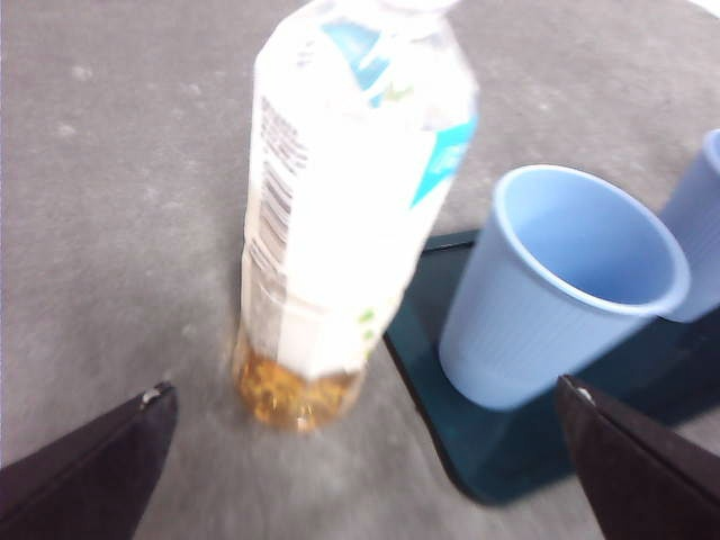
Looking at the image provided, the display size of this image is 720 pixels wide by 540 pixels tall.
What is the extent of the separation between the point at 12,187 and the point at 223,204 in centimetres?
11.9

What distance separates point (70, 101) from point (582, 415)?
0.39 m

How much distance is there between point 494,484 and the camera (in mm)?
245

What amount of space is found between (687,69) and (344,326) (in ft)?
2.33

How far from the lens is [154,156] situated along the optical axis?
34.4cm

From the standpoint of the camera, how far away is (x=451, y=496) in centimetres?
24.2

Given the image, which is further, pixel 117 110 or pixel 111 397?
pixel 117 110

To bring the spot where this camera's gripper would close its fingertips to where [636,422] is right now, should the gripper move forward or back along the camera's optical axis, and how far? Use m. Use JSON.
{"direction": "back", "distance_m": 0.027}

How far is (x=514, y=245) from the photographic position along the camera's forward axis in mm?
195

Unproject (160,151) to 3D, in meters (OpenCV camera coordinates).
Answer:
(-0.141, -0.081, 0.348)

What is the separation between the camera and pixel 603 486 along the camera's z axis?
101 millimetres

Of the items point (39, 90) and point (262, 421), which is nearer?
point (262, 421)

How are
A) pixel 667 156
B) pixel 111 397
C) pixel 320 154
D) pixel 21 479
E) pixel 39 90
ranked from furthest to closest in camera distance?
pixel 667 156
pixel 39 90
pixel 111 397
pixel 320 154
pixel 21 479

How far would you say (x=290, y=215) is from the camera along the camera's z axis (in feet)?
0.48

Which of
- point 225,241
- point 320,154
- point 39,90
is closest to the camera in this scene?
point 320,154

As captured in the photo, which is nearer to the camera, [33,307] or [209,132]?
[33,307]

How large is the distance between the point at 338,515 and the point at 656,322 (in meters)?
0.25

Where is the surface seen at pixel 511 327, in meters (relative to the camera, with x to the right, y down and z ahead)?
(0.061, 0.024, 0.218)

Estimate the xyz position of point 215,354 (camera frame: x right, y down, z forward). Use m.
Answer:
(-0.078, 0.043, 0.262)

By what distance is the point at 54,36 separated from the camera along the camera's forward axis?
40.6 centimetres

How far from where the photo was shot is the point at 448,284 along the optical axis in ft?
1.06

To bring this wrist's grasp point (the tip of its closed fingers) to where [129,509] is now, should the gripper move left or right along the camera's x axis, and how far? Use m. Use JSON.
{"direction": "left", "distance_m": 0.049}

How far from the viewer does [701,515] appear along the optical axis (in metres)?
0.07

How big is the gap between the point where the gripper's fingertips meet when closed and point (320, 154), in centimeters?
6.0

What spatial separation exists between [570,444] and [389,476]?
14.6 centimetres

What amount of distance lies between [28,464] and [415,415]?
0.20m

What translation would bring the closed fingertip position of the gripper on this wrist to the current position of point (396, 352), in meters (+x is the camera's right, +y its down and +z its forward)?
(0.014, 0.016, 0.158)
